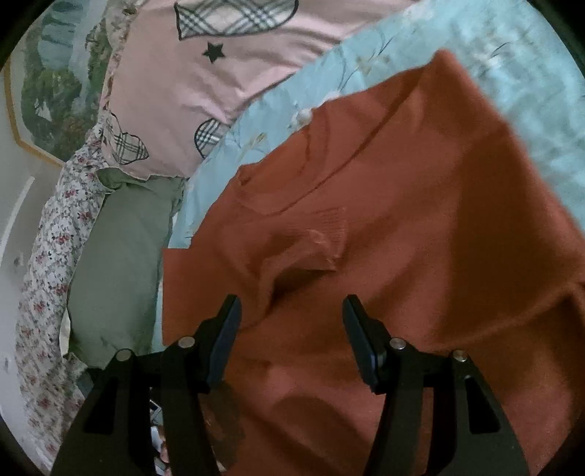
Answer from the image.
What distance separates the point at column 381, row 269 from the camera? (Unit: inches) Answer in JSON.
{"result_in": 5.8}
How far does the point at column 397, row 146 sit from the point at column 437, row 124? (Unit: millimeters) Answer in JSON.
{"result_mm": 41}
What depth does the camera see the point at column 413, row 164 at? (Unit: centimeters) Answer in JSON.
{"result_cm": 14.6}
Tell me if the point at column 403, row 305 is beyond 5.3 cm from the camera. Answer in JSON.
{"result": true}
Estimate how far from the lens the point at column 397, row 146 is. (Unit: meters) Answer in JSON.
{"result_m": 0.159}
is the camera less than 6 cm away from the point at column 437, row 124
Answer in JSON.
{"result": false}
